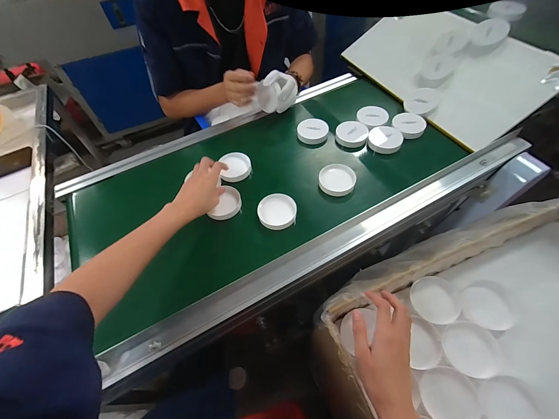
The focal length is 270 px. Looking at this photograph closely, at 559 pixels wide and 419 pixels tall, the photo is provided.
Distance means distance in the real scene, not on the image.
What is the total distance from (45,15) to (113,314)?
155.6 centimetres

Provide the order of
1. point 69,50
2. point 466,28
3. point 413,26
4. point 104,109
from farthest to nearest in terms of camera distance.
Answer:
1. point 104,109
2. point 69,50
3. point 413,26
4. point 466,28

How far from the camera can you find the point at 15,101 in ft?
3.36

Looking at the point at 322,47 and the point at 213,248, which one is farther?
the point at 322,47

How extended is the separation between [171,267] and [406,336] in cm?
41.3

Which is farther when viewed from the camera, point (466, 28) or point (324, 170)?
point (466, 28)

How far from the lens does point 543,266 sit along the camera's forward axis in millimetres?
466

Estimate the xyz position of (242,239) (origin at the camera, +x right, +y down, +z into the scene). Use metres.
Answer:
(-0.076, 0.061, 0.548)

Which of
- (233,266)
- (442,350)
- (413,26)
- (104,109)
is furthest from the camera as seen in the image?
(104,109)

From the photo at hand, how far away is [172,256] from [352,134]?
19.40 inches

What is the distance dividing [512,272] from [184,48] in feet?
3.08

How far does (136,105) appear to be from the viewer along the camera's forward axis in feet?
5.21

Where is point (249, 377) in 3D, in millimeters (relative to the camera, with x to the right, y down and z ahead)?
(-113, 641, 1012)

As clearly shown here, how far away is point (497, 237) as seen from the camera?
1.462ft

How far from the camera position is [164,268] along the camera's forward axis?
507mm

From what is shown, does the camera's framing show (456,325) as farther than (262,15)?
No

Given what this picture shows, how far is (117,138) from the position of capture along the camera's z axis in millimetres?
1727

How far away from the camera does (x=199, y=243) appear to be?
0.53 metres

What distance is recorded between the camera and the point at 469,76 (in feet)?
2.14

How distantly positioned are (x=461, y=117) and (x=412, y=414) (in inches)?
24.80

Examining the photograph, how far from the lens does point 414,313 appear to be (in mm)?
450

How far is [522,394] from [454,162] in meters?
0.40

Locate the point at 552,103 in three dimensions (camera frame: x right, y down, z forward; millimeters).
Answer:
(1282, -499, 1248)
